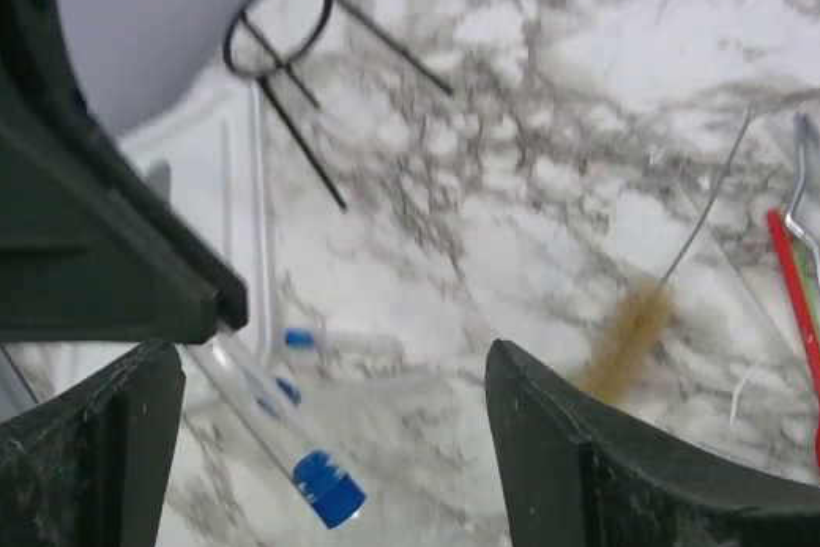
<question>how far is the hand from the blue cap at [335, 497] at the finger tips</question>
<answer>3.9 centimetres</answer>
